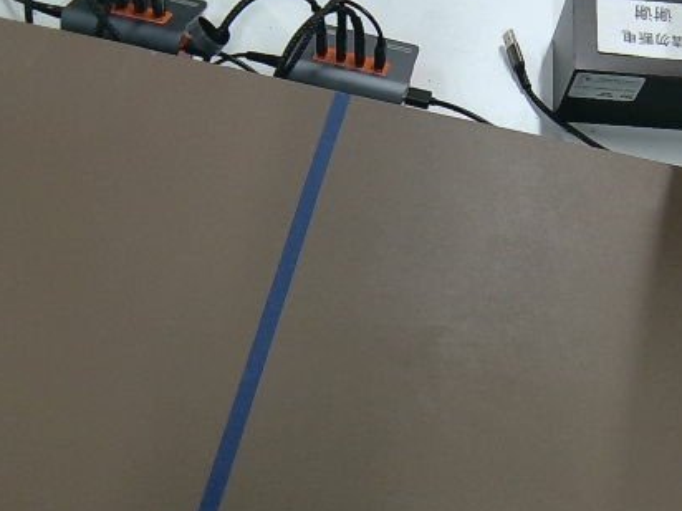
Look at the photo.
depth from camera for the black box at (662, 52)
Round it.
Maybe 54 centimetres.

The surface at (343, 415) is how far from the camera? Round it.
About 42 centimetres.

Next, the distance between the surface at (72, 338) and the black box at (662, 52). Round it.
They're about 44 centimetres apart.

Along the viewing direction, how far away is the surface at (70, 245)? Round it.
It's 46 centimetres away.

What is the direct line distance between the surface at (70, 245) and the surface at (634, 245)? Round it.
Best guess: 33 centimetres.

Which of these is closer to the viewer: the surface at (285, 465) or the surface at (325, 105)?
The surface at (285, 465) is closer to the camera.

